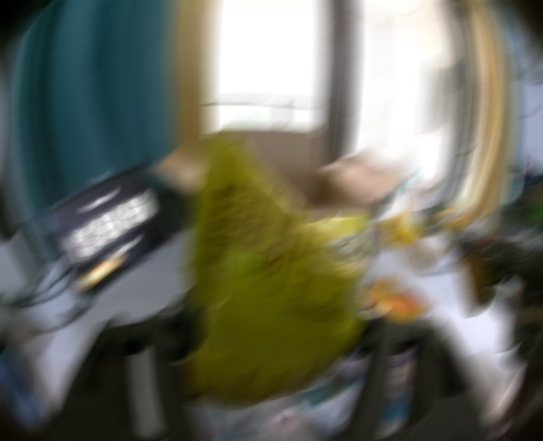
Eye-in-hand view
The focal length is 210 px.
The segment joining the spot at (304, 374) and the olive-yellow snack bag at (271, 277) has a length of 0.048 meters.
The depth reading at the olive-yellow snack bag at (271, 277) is 0.064 meters.
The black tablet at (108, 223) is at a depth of 0.308 meters.
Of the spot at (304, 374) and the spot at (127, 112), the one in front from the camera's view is the spot at (304, 374).
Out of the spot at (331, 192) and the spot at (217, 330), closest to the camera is the spot at (217, 330).
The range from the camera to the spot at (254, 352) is 0.062 meters.
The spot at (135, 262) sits 0.349 meters from the camera.
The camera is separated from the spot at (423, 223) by 0.465 meters.
